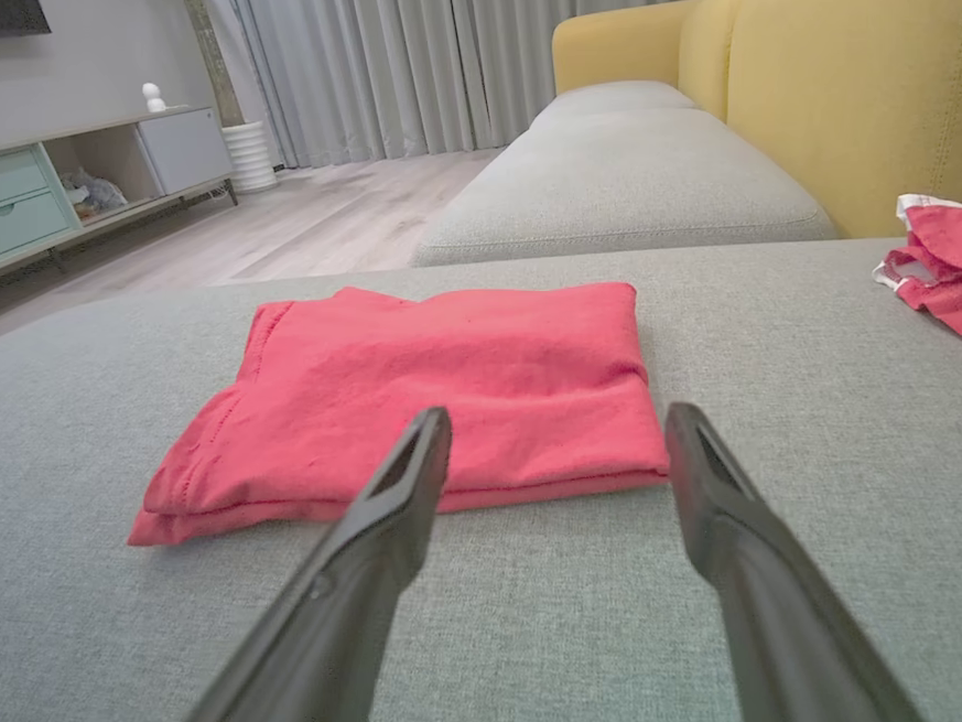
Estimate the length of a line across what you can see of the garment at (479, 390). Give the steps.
True span ≈ 20.7 cm
Endpoints: (190, 424), (645, 371)
Span in the image = sqrt((645 - 190)^2 + (424 - 371)^2) = 458 px
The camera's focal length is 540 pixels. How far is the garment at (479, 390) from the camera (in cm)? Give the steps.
Depth = focal length * true span / span in the image = 540 * 20.7 / 458 = 24.4 cm
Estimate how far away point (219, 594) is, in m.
0.20
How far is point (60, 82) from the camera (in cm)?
222.1
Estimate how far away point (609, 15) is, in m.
2.57
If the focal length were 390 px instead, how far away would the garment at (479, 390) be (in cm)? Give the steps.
Depth = focal length * true span / span in the image = 390 * 20.7 / 458 = 17.6 cm
